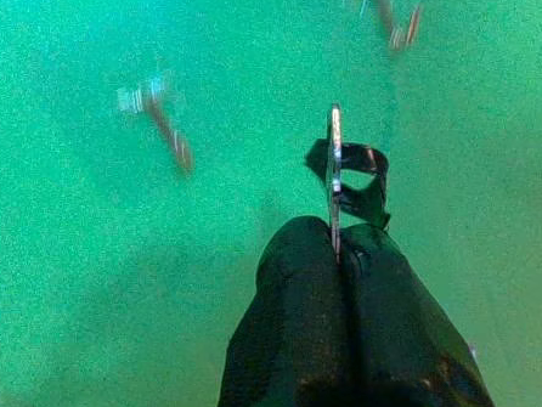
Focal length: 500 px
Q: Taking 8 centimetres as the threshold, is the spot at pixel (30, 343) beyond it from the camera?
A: Yes
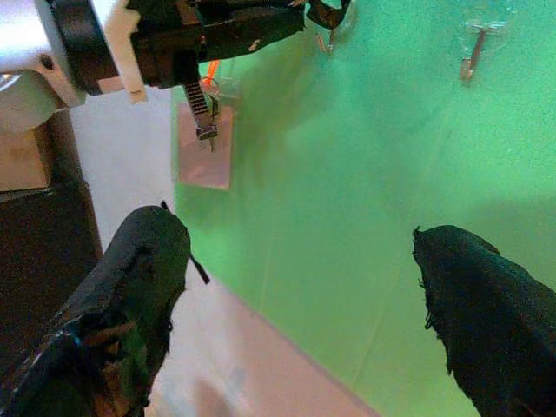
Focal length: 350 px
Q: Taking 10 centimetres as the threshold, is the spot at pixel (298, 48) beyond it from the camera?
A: Yes
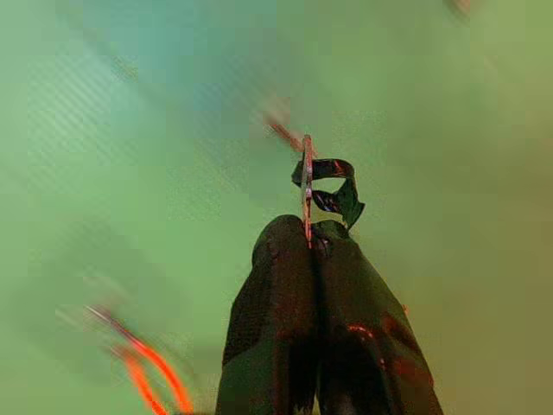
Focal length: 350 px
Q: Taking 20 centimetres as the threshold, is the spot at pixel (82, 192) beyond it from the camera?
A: No
